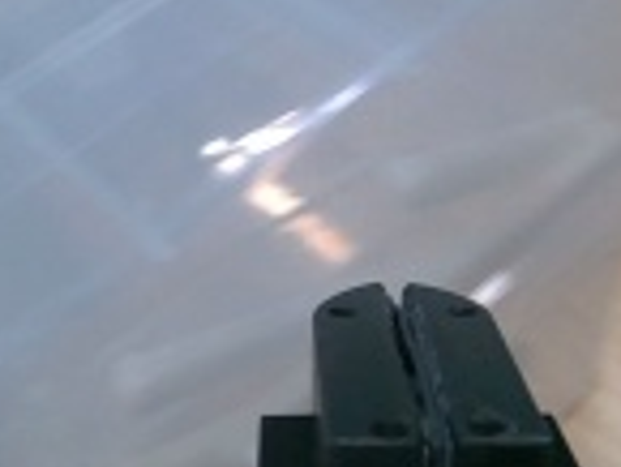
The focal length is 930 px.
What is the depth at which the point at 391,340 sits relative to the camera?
99mm

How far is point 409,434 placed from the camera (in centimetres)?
7.9

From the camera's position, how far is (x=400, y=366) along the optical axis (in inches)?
3.66

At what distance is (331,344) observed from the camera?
9.5cm

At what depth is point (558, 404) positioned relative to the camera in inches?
10.92

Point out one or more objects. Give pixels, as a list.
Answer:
- box (57,104)

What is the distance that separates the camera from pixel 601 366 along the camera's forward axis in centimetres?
28.9

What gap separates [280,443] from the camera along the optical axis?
9.0 cm
